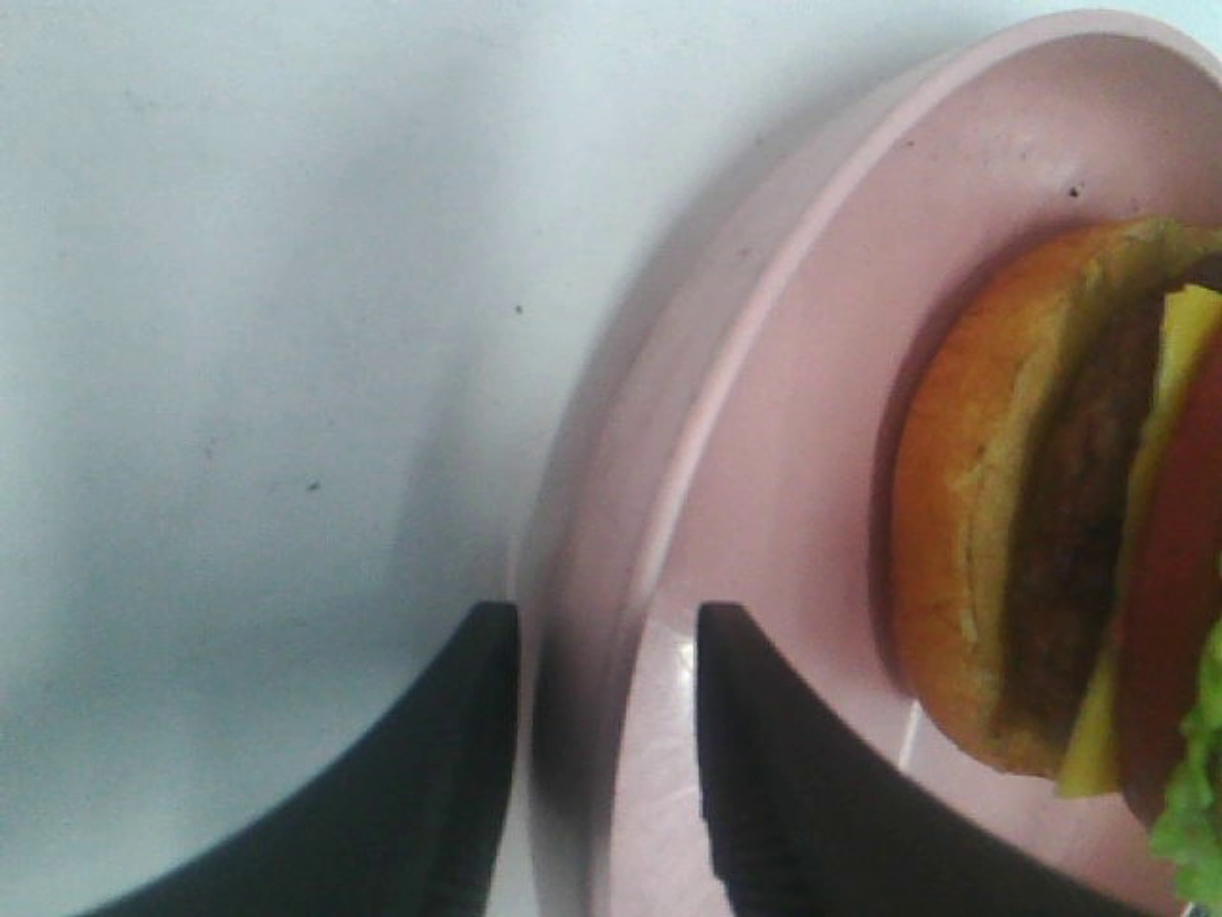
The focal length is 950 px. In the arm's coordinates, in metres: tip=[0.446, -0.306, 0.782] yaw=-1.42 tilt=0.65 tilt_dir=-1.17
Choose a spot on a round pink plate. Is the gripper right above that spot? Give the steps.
Round pink plate: at (764, 480)
Going straight down, the gripper lands at: (525, 617)
Offset right in the picture ≈ 0.046 m
Offset up in the picture ≈ 0.013 m
Picture right, in the arm's axes = (cos(yaw), sin(yaw)) = (cos(-1.42), sin(-1.42)) = (0.150, -0.989)
Picture up, in the arm's axes = (-sin(yaw), cos(yaw)) = (0.989, 0.150)
Move = offset right × picture right + offset up × picture up = 0.046 × (0.150, -0.989) + 0.013 × (0.989, 0.150) = (0.020, -0.044) m
New position = tip + move = (0.446, -0.306) + (0.020, -0.044) = (0.466, -0.350) m
Distance to move = √(0.020² + (-0.044)²) = 0.048 m
Lined up (within 0.02 m)? 0.048 ≥ 0.02, so no
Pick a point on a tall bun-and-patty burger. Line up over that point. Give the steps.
Tall bun-and-patty burger: at (1070, 537)
Going straight down, the gripper lands at: (525, 617)
Offset right in the picture ≈ 0.075 m
Offset up in the picture ≈ 0.008 m
Picture right, in the arm's axes = (cos(yaw), sin(yaw)) = (cos(-1.42), sin(-1.42)) = (0.150, -0.989)
Picture up, in the arm's axes = (-sin(yaw), cos(yaw)) = (0.989, 0.150)
Move = offset right × picture right + offset up × picture up = 0.075 × (0.150, -0.989) + 0.008 × (0.989, 0.150) = (0.019, -0.073) m
New position = tip + move = (0.446, -0.306) + (0.019, -0.073) = (0.465, -0.379) m
Distance to move = √(0.019² + (-0.073)²) = 0.075 m
Lined up before moving (within 0.02 m)? 0.075 ≥ 0.02, so no
